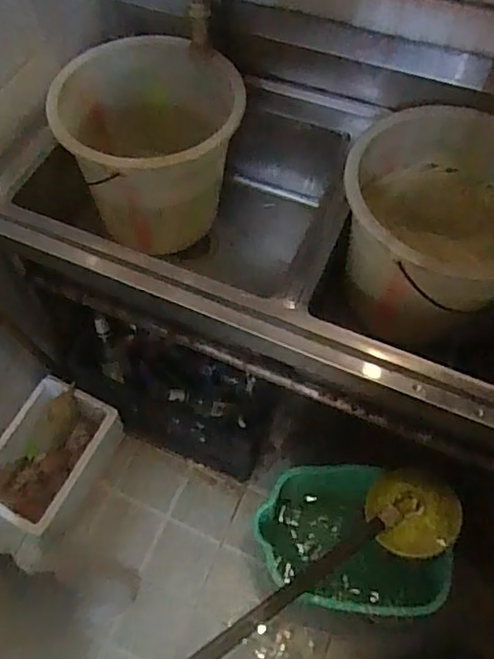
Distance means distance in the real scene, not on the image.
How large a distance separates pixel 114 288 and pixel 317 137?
483 millimetres

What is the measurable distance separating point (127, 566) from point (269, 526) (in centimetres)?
39.1

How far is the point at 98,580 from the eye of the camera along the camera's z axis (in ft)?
4.81

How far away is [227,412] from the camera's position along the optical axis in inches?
56.66

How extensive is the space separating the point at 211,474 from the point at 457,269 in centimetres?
94.1

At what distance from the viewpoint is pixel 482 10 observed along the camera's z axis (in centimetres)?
97.0

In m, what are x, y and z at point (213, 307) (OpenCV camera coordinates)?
(-0.053, -0.034, 0.910)

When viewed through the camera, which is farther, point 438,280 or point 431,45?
point 431,45

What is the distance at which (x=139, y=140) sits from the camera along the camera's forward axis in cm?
121.2

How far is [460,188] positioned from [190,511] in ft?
3.27

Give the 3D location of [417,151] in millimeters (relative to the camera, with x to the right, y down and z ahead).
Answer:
(296, -313, 1061)

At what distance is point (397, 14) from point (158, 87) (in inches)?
17.97

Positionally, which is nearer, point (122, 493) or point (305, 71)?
point (305, 71)

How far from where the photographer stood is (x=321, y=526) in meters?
1.34

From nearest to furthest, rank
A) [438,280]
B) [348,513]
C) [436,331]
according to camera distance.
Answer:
1. [438,280]
2. [436,331]
3. [348,513]

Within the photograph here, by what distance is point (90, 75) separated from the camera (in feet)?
3.78

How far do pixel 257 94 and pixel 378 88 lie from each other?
0.763ft

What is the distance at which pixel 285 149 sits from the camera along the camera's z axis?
1.21m

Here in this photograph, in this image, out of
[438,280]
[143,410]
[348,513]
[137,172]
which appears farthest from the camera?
[143,410]

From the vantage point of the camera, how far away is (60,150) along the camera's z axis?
109.2 cm

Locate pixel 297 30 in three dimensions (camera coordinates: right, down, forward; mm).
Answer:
(93, -560, 1098)

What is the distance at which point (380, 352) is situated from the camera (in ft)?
2.95

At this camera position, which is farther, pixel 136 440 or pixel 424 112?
pixel 136 440
